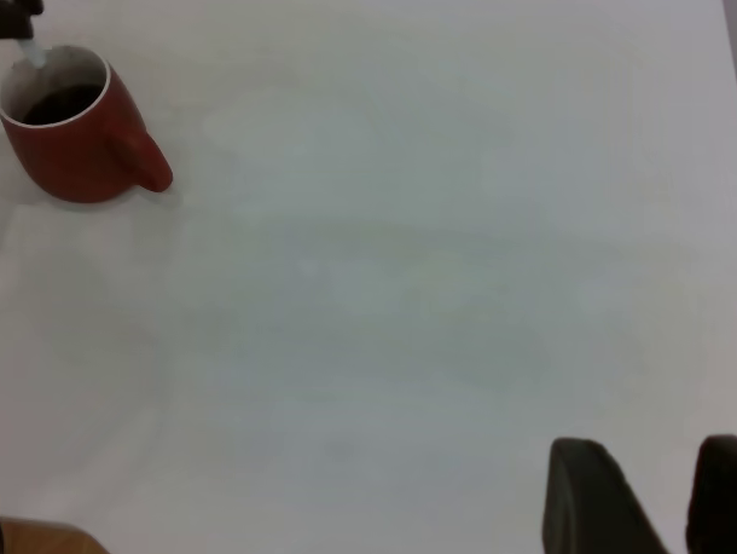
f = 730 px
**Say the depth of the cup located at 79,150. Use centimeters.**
52.0 cm

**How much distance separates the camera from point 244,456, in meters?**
0.477 m

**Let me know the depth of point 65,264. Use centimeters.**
55.0 cm

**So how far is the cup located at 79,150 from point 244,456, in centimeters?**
24.4 cm

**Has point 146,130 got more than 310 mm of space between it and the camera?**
yes

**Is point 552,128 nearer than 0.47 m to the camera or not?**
no

